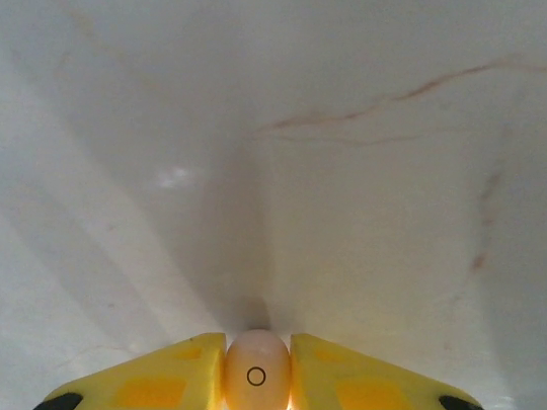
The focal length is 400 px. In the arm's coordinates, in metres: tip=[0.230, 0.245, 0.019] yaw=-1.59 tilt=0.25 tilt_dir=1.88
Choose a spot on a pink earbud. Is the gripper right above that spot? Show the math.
Pink earbud: at (256, 381)
Where the gripper would land: (258, 353)
Offset right in the picture ≈ 0.002 m
Offset up in the picture ≈ 0.001 m
Picture right, in the arm's axes = (cos(yaw), sin(yaw)) = (cos(-1.59), sin(-1.59)) = (-0.019, -1.000)
Picture up, in the arm's axes = (-sin(yaw), cos(yaw)) = (1.000, -0.019)
Move = offset right × picture right + offset up × picture up = 0.002 × (-0.019, -1.000) + 0.001 × (1.000, -0.019) = (0.001, -0.002) m
Target = tip + move = (0.230, 0.245) + (0.001, -0.002) = (0.231, 0.243) m
Length of the move = √(0.001² + (-0.002)²) = 0.002 m
Lined up (within 0.02 m)? 0.002 < 0.02, so yes
